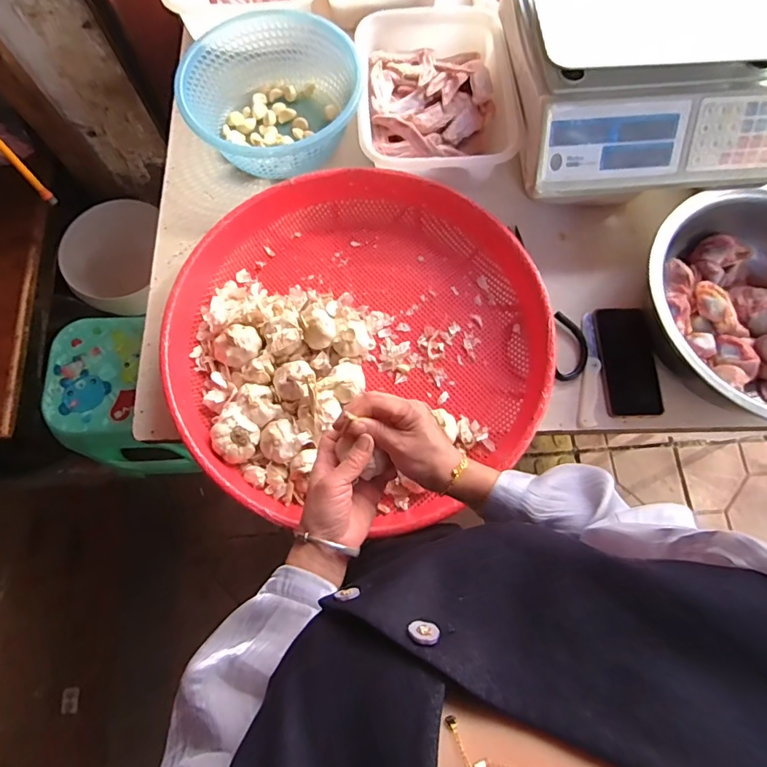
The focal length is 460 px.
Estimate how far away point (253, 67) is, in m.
0.684
